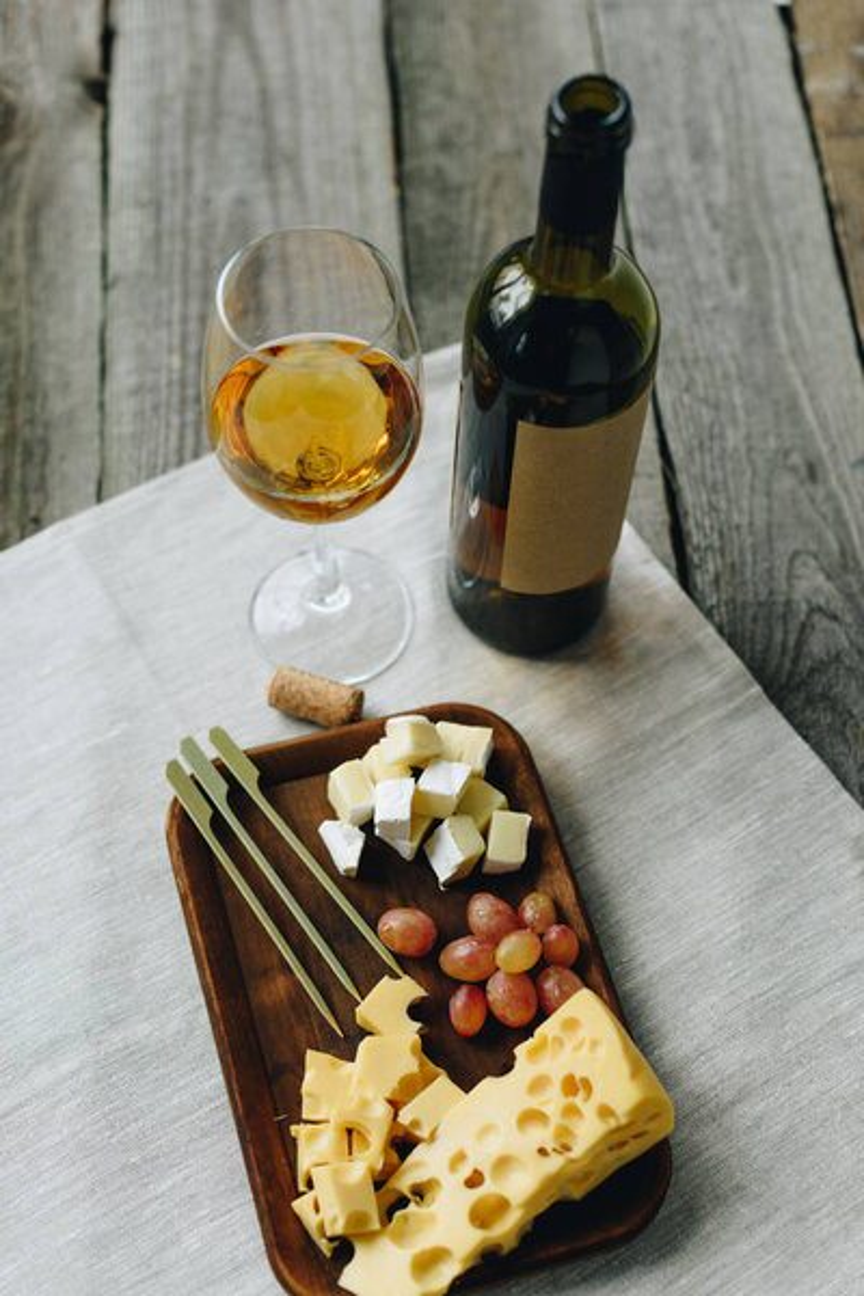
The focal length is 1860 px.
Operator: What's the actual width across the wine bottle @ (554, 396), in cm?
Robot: 7.1
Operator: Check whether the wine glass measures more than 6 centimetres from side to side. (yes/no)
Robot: yes
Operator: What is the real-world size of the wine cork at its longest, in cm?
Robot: 4.2
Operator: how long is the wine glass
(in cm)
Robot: 18.5
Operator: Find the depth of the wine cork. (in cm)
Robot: 82.2
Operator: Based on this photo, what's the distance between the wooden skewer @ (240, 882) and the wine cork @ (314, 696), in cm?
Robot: 9.4
